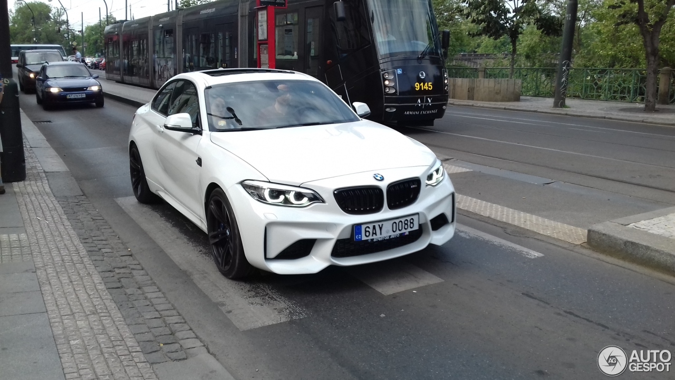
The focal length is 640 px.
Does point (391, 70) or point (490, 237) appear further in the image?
point (391, 70)

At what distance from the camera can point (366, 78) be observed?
13.8 meters

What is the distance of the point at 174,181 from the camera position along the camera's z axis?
622cm

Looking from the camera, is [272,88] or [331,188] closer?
[331,188]

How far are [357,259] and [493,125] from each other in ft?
42.8

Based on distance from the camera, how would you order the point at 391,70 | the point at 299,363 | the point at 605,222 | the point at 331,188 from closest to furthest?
the point at 299,363 → the point at 331,188 → the point at 605,222 → the point at 391,70

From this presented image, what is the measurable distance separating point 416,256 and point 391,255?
781mm

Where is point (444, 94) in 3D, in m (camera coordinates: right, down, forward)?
(2.34, -2.09, 14.11)

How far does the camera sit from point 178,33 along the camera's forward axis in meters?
23.6

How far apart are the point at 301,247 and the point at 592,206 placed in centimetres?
425

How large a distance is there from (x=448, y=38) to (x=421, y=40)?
2.76ft

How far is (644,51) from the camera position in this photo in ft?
99.4

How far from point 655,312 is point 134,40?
1161 inches

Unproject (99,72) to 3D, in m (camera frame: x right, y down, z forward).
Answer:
(-21.36, -10.55, 57.78)

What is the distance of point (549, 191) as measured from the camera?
323 inches

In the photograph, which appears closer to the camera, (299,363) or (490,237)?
(299,363)

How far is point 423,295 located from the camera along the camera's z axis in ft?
15.2

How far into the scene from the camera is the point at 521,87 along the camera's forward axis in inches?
1241

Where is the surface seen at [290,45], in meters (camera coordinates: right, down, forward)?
(-1.16, -3.56, 15.81)

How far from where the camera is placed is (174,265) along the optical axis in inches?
214

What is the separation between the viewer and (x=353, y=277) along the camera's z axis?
502 cm

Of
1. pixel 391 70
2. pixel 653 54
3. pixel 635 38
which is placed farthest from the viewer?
pixel 635 38

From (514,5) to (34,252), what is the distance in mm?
28182
